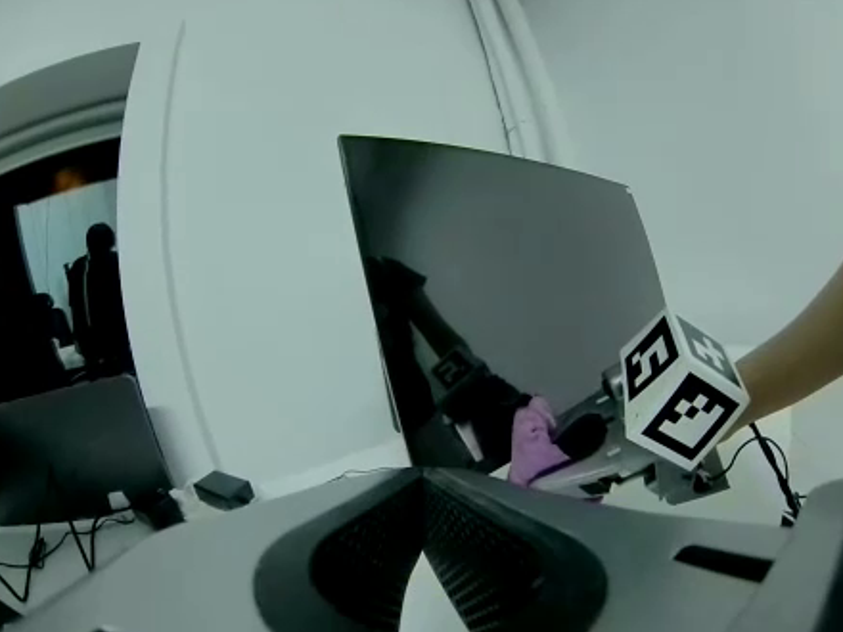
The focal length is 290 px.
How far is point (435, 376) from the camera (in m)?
0.270
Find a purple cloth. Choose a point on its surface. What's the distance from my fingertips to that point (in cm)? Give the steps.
Where the fingertips would meet: pixel (448, 455), depth ≈ 11.0 cm
Purple cloth: pixel (535, 452), depth ≈ 25.3 cm
Forward = object depth - fingertip depth = 25.3 - 11.0 = 14.3 cm
Right of the fingertips ≈ 9.4 cm
Down from the fingertips ≈ 7.1 cm
Distance = sqrt(forward^2 + right^2 + down^2) = sqrt(14.3^2 + 9.4^2 + 7.1^2) = 18.5 cm
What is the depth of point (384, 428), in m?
0.680
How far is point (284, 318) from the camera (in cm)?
57.9
